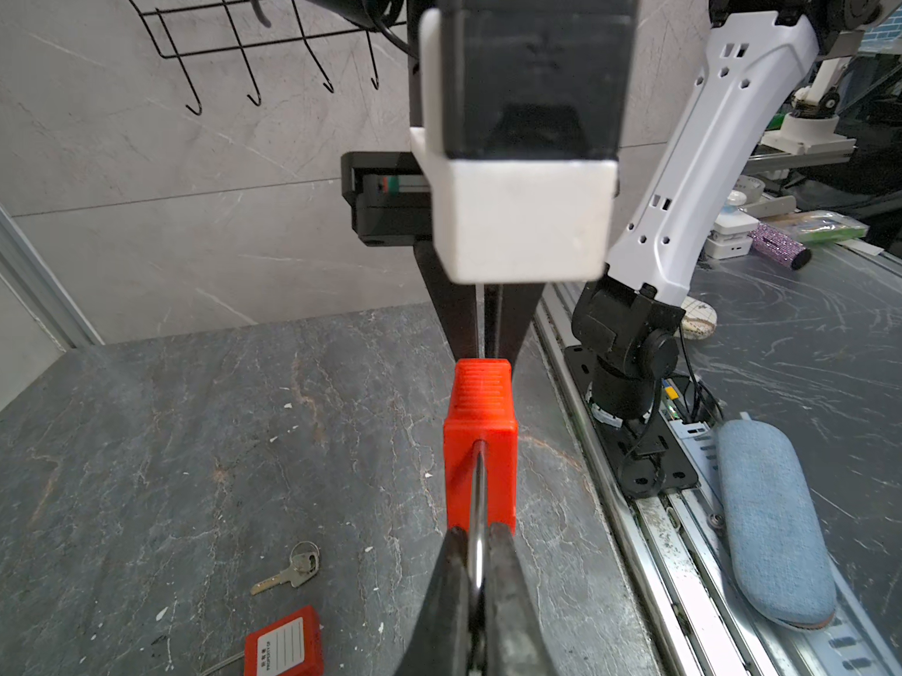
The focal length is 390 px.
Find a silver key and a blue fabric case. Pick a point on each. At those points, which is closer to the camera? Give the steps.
Silver key: pixel (301, 570), depth ≈ 32.5 cm
Blue fabric case: pixel (780, 555), depth ≈ 27.6 cm
Depths: 27.6 < 32.5
Closer: blue fabric case
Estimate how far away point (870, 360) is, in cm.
45.6
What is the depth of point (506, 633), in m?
0.065
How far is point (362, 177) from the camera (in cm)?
13.9
